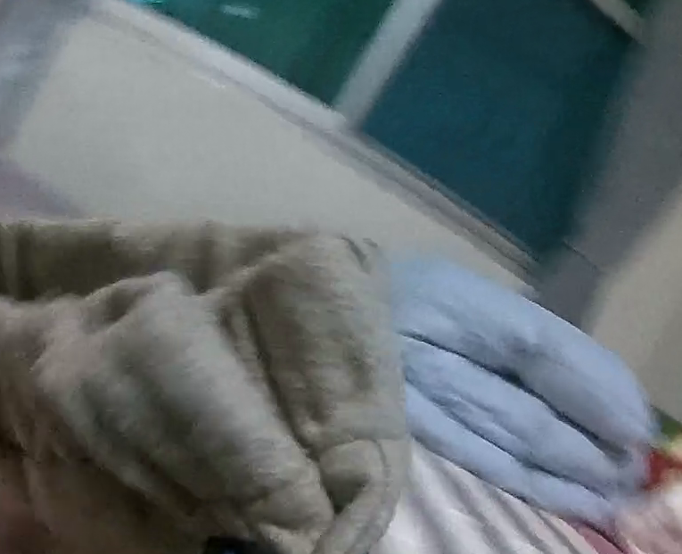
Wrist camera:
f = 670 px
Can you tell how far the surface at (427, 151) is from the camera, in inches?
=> 73.4 in
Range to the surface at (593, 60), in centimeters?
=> 194.1 cm
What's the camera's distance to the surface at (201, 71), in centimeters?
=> 163.7 cm
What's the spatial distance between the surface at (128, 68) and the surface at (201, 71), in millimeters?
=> 188 mm
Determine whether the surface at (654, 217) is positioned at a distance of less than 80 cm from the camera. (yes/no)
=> no
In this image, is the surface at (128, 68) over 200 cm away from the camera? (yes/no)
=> no
